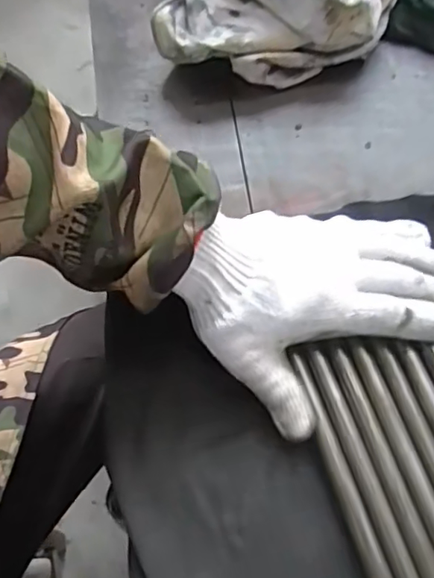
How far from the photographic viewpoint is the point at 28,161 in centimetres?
28.2

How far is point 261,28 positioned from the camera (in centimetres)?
44.4

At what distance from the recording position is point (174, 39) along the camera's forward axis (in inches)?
17.15

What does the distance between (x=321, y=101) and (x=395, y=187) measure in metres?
0.095

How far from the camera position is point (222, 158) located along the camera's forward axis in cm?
43.1

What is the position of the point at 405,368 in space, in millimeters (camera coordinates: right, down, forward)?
(119, 52, 353)

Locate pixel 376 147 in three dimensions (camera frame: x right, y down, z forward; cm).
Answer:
(12.1, -10.5, 44.0)

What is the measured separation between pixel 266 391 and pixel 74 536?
2.438 ft

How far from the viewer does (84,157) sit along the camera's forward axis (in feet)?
0.952

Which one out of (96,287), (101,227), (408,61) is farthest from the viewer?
(408,61)

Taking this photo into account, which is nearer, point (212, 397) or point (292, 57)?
point (212, 397)

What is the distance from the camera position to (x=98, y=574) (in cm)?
90.5

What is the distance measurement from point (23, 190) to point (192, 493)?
7.65 inches

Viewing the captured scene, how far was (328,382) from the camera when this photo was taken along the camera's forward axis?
13.67 inches

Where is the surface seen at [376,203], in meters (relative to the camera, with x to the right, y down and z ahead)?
(0.117, -0.061, 0.420)

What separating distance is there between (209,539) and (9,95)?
10.21 inches

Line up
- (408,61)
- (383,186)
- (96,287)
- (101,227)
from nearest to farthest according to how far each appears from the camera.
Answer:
(101,227) < (96,287) < (383,186) < (408,61)

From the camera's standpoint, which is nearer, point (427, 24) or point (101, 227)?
point (101, 227)

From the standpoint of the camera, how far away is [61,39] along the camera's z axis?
56.62 inches

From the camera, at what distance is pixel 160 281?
0.313 metres

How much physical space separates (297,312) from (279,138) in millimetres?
170

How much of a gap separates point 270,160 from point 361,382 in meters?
0.184

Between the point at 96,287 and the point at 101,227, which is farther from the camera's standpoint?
the point at 96,287
